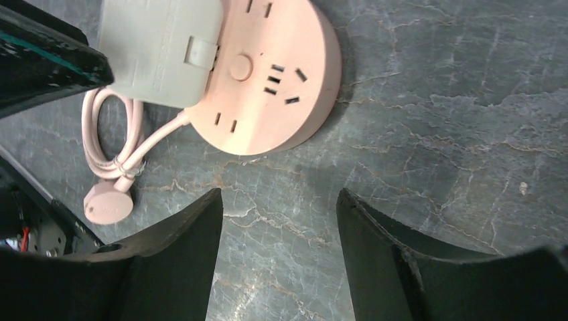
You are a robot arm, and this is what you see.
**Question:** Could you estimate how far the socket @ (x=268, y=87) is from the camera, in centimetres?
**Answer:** 15.8 centimetres or so.

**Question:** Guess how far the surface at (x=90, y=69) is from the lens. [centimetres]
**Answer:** About 12.0 centimetres.

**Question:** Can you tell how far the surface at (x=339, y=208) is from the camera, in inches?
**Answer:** 5.5 inches.

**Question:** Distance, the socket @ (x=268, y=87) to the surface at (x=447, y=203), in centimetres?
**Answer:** Around 11.3 centimetres.

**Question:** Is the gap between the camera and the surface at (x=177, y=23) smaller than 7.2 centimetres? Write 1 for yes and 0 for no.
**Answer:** 0

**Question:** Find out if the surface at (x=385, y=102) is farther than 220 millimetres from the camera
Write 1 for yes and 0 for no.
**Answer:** 0

